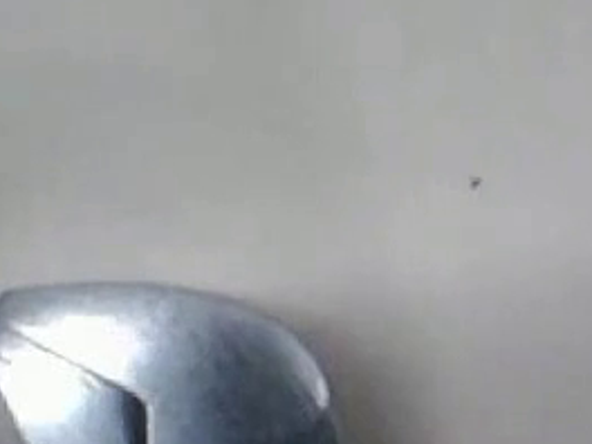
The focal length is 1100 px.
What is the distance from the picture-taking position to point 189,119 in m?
0.13

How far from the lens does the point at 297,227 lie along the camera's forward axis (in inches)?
5.12

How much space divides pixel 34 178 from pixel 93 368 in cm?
2.9

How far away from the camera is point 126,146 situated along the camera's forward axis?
5.13 inches

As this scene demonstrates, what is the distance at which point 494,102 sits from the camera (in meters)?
0.13

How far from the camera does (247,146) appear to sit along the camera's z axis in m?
0.13

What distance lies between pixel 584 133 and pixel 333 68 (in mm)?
30

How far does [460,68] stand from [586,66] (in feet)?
0.05

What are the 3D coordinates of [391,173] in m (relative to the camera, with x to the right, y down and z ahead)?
(0.011, -0.006, 0.131)

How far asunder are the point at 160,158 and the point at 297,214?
0.057ft

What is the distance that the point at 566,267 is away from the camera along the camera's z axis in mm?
131

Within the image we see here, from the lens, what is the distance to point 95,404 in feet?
0.36

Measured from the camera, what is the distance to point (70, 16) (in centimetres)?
13.2

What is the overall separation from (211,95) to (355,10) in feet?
0.07

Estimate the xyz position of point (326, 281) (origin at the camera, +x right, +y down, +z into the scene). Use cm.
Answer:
(0.4, 0.7, 12.9)

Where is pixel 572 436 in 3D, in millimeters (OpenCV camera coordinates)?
(31, 24, 128)

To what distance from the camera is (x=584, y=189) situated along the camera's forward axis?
13.2 cm
